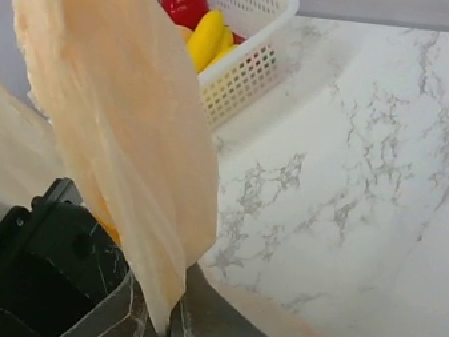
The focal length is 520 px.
<question>How big is the gap between the gripper tips and the bag at (151, 201), in cm?</question>
<answer>I'd put it at 4.6 centimeters.</answer>
